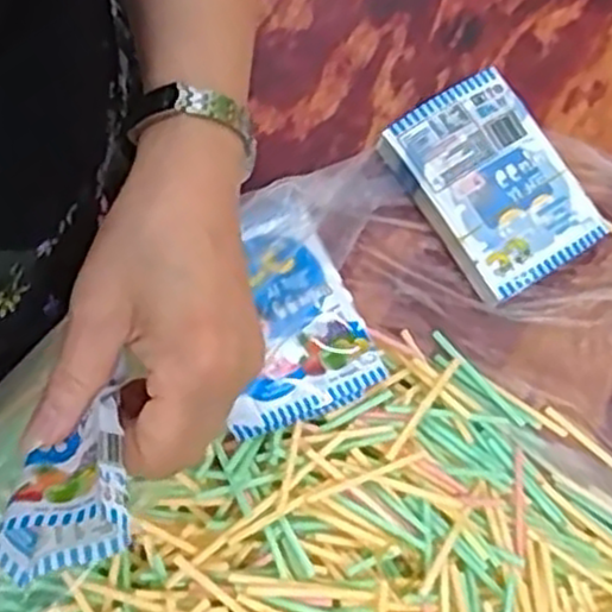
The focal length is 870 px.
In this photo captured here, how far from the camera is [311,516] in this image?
411 mm

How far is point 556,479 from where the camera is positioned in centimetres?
44.9

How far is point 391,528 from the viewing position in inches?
16.27

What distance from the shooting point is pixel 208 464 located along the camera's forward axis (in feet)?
1.310

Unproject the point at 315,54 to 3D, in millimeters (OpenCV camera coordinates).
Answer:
(4, -141, 478)

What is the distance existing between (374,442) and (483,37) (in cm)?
23.4

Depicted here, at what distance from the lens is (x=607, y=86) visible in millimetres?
494

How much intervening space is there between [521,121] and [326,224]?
11.3 cm

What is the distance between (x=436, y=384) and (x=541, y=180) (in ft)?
0.379

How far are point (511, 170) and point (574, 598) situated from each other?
20.4 cm

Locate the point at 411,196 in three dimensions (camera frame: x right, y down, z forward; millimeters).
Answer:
(54, -59, 462)

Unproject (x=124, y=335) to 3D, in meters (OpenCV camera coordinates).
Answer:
(-0.066, 0.010, 0.309)

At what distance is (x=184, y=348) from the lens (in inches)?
11.37

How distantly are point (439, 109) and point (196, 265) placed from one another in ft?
0.672

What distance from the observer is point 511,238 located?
0.442 m

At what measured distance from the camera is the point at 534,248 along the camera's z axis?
0.442 m

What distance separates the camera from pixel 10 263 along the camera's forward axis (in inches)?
14.88

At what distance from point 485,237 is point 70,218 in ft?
0.674
